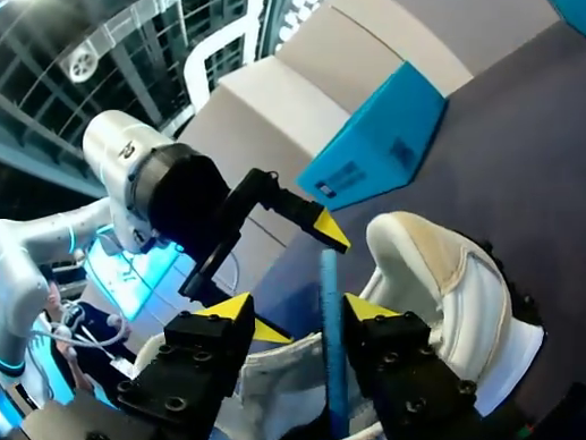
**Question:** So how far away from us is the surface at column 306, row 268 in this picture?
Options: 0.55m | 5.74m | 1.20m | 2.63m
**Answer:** 0.55m

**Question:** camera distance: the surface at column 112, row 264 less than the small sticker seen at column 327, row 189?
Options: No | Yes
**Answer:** No

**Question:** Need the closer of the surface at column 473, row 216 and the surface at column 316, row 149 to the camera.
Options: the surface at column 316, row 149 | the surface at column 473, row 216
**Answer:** the surface at column 473, row 216

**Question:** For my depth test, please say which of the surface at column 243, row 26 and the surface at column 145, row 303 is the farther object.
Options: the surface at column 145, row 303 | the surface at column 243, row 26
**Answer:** the surface at column 243, row 26

